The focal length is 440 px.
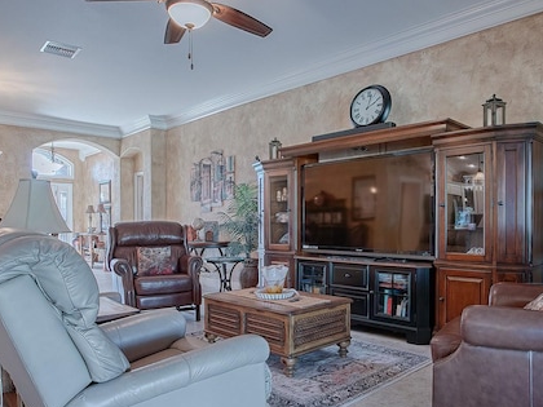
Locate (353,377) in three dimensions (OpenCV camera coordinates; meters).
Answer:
(0.56, 1.18, 2.91)

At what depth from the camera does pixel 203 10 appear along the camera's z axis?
293cm

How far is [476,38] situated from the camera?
4.10m

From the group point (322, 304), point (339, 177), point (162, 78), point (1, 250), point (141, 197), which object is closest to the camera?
point (1, 250)

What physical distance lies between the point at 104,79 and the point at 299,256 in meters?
3.69

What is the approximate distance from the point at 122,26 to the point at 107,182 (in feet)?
24.2

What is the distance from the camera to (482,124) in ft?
12.9

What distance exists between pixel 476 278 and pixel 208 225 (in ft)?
15.2

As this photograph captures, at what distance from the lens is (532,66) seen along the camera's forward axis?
12.2 ft

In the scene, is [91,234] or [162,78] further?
[91,234]

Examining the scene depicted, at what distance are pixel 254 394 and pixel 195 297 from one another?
314cm

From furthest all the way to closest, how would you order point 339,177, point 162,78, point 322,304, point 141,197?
point 141,197, point 162,78, point 339,177, point 322,304

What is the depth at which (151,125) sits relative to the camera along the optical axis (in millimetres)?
8408

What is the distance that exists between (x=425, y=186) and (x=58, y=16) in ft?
12.4

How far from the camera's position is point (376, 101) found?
185 inches

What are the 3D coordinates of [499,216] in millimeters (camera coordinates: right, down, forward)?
(1836, 104, 3432)

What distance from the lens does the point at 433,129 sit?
12.5ft

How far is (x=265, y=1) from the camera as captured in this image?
13.1 ft

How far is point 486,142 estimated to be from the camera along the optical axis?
11.5ft

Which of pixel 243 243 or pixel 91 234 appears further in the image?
pixel 91 234

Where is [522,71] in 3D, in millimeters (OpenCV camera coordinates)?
(2204, -1151, 3790)

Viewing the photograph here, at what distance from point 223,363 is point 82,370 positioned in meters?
0.47

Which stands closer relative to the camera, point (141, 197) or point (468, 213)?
point (468, 213)
